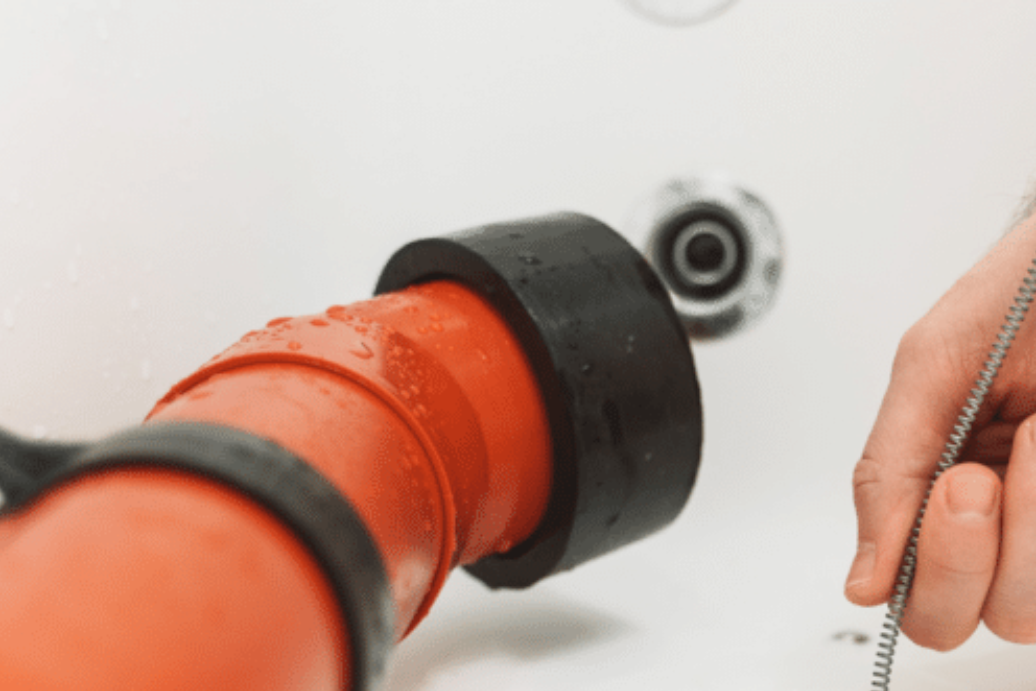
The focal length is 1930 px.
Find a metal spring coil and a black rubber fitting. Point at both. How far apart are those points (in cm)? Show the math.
Metal spring coil: at (945, 466), depth ≈ 46.6 cm
Black rubber fitting: at (581, 380), depth ≈ 45.6 cm
Gap in the image plane ≈ 8.9 cm
Depth gap = 46.6 - 45.6 = 1.0 cm
Total distance = sqrt(gap in the image plane^2 + depth gap^2) = sqrt(8.9^2 + 1.0^2) = 9.0 cm
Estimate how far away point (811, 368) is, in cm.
61.7
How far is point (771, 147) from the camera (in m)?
0.613
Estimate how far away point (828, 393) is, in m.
0.615
